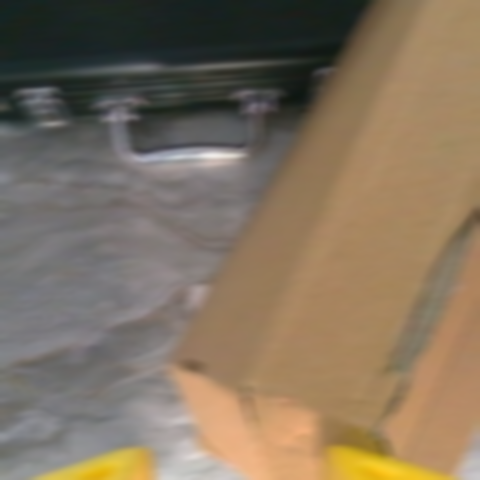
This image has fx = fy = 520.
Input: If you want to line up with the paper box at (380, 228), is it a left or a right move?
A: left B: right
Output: B
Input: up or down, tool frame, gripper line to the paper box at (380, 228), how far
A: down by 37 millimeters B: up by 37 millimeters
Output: B
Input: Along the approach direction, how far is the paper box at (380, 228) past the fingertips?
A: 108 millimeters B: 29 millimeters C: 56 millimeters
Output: B
